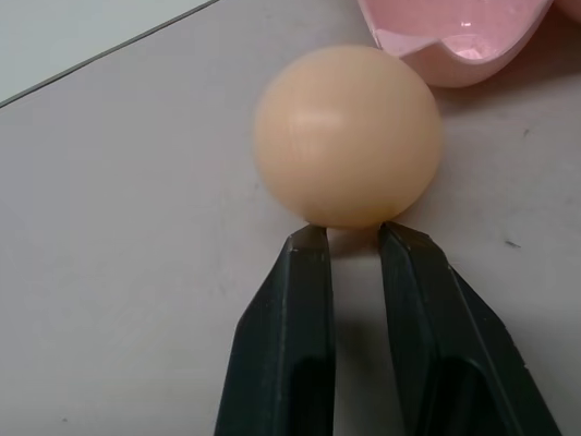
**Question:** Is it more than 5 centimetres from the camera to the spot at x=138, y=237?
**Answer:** Yes.

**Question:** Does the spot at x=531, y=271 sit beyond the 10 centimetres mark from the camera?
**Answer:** No.

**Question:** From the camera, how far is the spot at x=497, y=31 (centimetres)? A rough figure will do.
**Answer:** 11

